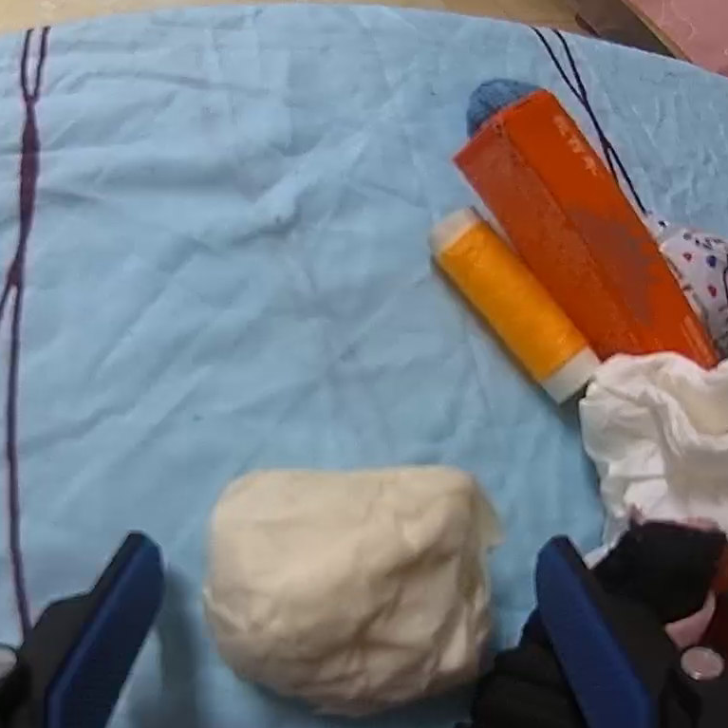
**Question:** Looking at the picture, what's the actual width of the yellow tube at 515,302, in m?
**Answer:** About 0.02 m, judging by the image.

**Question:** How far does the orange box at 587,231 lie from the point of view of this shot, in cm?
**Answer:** 13 cm, roughly.

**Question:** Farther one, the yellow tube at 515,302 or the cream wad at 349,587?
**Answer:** It would be the yellow tube.

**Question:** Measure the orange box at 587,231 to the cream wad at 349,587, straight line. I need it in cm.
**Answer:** I'd say 10 cm.

